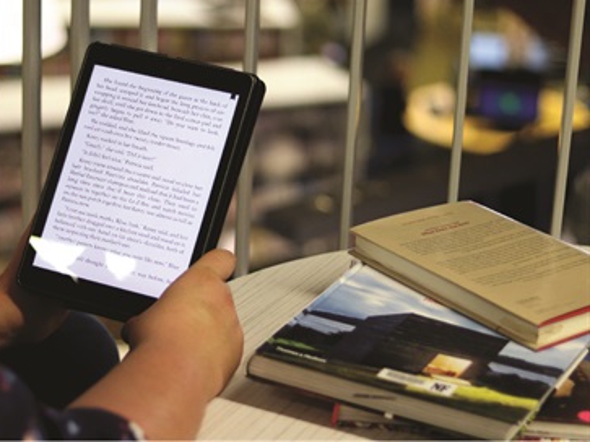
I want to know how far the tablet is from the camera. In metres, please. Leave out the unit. 1.28
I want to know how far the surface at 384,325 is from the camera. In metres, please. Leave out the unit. 1.22
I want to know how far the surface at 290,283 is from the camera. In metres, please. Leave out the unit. 1.42
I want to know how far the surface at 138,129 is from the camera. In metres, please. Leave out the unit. 1.29
